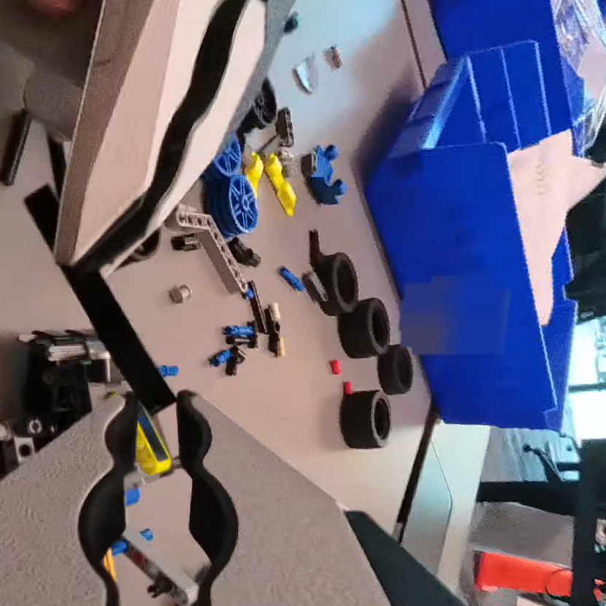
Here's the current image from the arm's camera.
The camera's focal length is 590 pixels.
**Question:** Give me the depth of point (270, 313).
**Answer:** ~14.5 inches.

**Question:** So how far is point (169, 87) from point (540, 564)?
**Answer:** ~128.9 inches.

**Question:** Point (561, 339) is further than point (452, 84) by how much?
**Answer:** ~3.9 inches.

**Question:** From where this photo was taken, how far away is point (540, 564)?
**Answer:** ~115.2 inches.

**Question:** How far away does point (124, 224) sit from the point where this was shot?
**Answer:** ~5.8 inches.

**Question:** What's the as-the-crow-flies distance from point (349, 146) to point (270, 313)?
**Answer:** ~8.1 inches.

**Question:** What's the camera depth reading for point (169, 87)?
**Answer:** ~5.7 inches.

